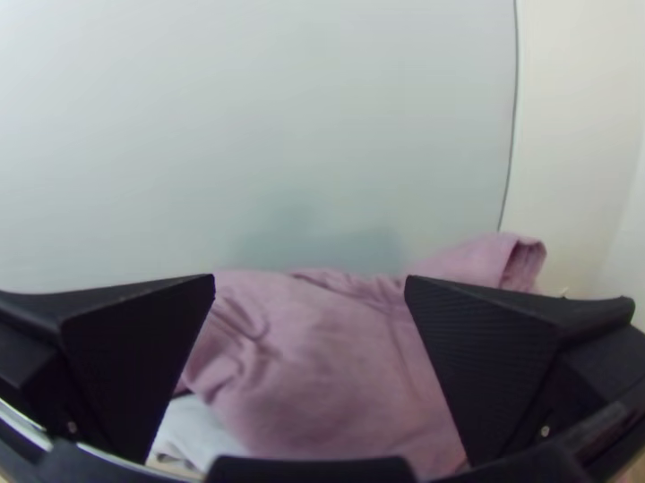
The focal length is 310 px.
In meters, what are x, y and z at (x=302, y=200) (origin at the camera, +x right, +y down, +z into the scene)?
(-0.028, -0.057, 0.429)

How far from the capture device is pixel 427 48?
13.81 inches

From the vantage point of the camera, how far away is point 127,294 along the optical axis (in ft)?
0.201

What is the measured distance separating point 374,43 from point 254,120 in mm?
187

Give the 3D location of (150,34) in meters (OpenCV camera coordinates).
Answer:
(-0.202, -0.236, 0.255)

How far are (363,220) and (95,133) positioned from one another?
40.7cm

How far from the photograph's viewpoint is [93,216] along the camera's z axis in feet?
1.161

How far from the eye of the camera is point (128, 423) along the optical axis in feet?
0.181

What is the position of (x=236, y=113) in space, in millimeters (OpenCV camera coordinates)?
(-104, -155, 342)

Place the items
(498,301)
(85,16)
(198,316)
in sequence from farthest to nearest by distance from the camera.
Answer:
1. (85,16)
2. (198,316)
3. (498,301)

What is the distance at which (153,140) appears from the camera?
1.078ft

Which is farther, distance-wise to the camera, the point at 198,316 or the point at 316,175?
the point at 316,175

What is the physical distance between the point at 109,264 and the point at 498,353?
50.0 cm

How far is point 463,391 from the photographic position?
0.073 metres

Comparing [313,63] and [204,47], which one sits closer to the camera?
[204,47]

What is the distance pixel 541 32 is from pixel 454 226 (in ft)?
1.318

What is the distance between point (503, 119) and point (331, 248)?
0.380 meters

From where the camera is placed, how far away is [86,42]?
9.04 inches

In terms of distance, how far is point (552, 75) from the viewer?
358 millimetres

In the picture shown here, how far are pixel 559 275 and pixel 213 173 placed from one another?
639 millimetres

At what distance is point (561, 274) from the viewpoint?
0.470 meters

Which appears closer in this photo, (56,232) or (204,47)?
(204,47)

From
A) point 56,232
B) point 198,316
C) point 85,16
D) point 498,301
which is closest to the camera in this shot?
point 498,301
